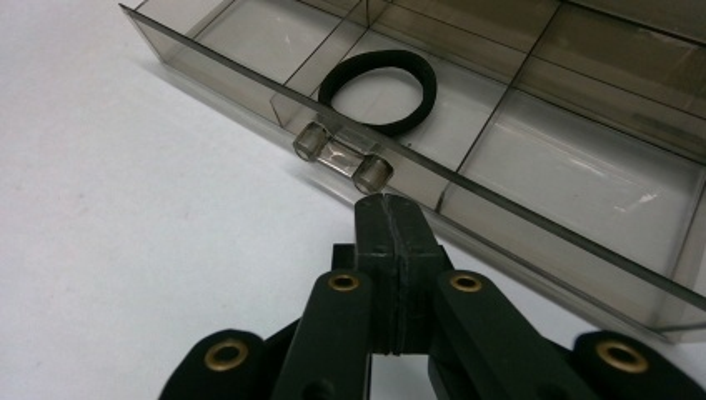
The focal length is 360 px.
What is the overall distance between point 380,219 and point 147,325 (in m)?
0.090

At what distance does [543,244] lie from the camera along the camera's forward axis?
0.118m

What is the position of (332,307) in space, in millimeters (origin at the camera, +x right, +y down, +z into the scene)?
(-3, 18, 61)

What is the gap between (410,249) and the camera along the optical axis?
0.242 ft

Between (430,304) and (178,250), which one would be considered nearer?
(430,304)

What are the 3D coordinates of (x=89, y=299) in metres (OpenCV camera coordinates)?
(-0.091, 0.035, 0.124)

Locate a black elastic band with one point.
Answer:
(378, 82)

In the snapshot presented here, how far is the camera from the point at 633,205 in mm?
126

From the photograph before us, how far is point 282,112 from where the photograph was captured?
0.449 ft

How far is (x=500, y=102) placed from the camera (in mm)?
148

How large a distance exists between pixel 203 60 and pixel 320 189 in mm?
67

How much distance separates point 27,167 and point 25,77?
56mm

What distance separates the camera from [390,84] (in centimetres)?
15.8

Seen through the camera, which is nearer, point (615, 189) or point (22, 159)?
point (615, 189)

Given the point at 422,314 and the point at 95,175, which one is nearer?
the point at 422,314

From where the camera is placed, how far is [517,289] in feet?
0.384

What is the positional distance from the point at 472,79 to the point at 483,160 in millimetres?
42

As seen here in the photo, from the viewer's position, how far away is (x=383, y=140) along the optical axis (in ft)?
0.361
